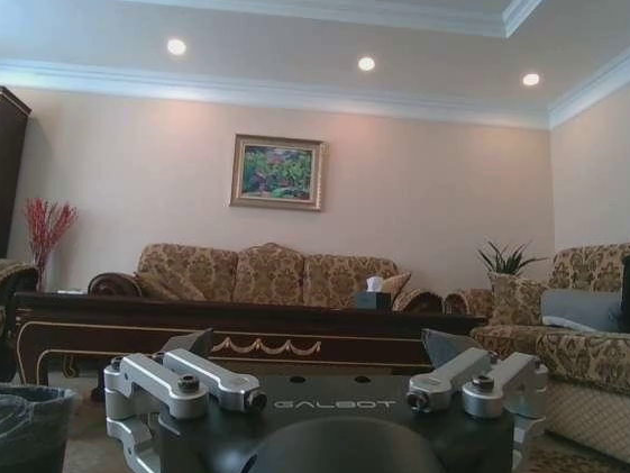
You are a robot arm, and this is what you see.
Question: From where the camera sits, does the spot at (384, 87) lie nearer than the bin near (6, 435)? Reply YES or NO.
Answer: NO

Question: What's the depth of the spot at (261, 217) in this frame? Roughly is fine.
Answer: 379 centimeters

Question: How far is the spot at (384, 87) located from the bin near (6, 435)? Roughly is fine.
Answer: 378 centimeters

